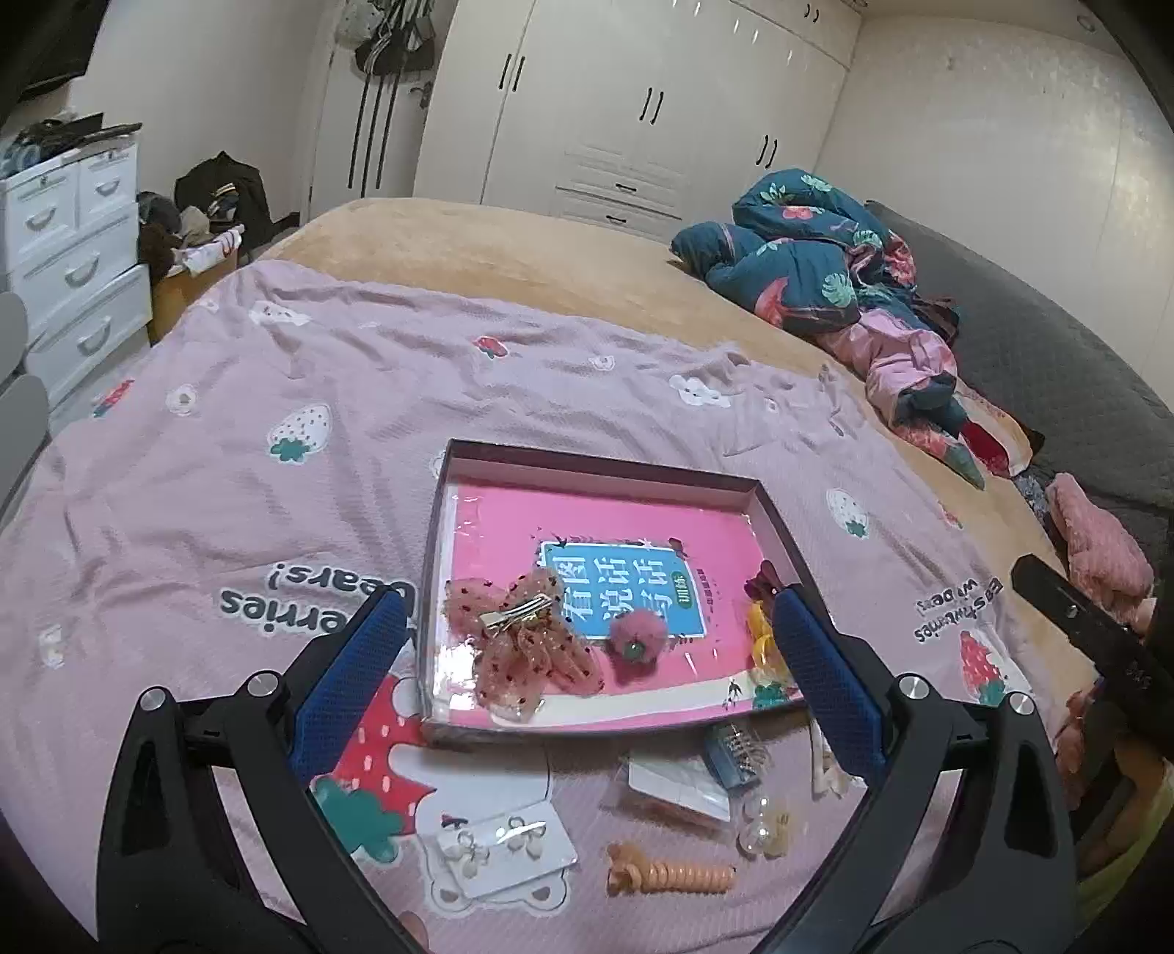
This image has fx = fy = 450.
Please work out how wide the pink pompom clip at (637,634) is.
3.9 centimeters.
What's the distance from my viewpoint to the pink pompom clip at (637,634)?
27.0 centimeters.
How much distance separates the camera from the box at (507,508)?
36.3 centimeters.
